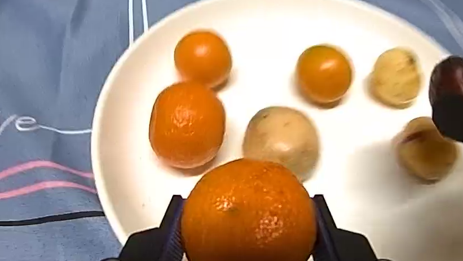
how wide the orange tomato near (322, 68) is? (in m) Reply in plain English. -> About 0.036 metres, judging by the image.
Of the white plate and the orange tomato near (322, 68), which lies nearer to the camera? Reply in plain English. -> It's the white plate.
